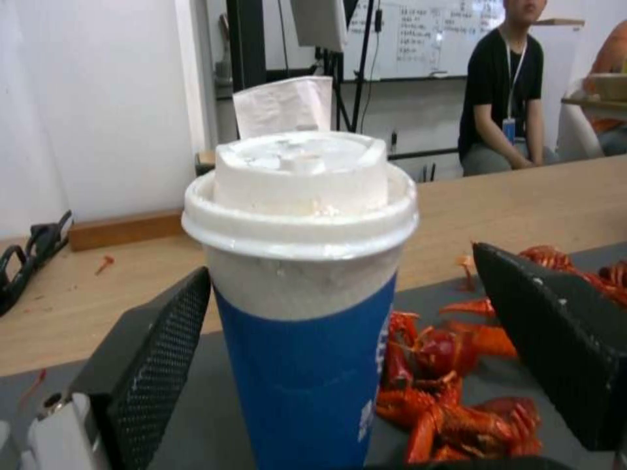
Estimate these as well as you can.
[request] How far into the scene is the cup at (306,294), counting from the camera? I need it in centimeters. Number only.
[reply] 9.0
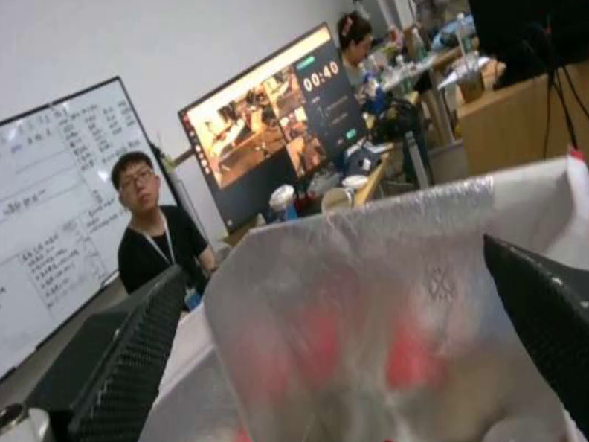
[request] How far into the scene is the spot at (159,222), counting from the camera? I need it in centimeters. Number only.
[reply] 180.9
